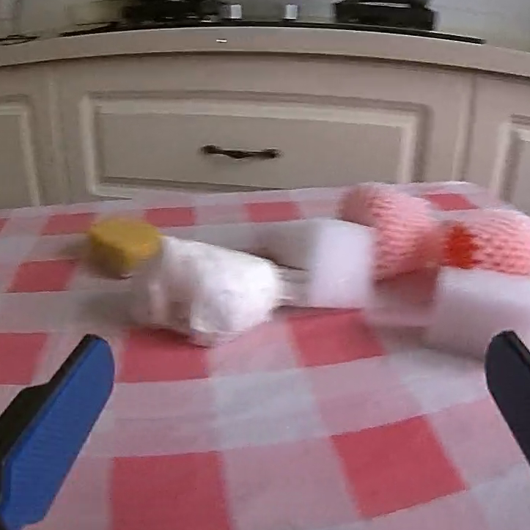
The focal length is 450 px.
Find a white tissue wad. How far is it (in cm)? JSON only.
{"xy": [198, 290], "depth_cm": 26.0}
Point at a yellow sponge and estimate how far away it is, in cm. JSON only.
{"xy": [124, 243], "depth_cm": 35.0}
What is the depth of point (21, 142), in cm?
80.7
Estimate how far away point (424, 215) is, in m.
0.375
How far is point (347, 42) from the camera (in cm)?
64.7
